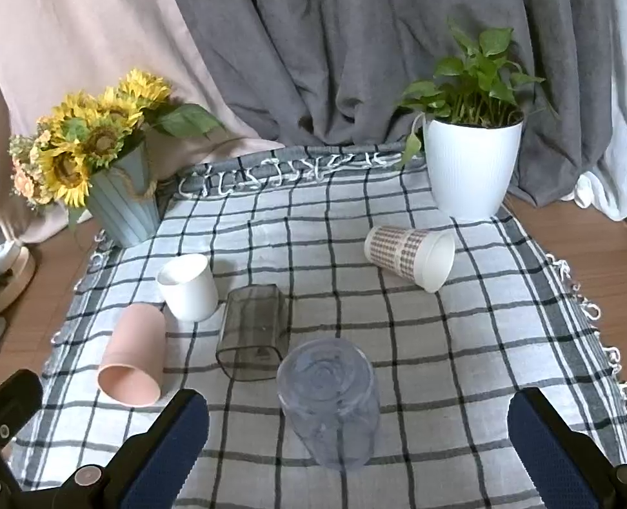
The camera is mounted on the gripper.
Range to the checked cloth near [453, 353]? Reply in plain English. Maybe 384 mm.
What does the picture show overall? Several cups and clear containers lie on a checked, fringed cloth between black gripper fingers, with sunflowers in a vase and a green potted plant in front of curtains.
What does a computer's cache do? It keeps frequently used data close at hand so that it can be accessed more quickly.
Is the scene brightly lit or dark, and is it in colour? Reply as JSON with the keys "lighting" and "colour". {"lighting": "bright", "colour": true}
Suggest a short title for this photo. Cups on a Checked Cloth
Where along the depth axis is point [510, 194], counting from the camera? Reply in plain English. Somewhere near 592 mm.
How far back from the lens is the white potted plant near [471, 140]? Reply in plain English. I'd say 456 mm.
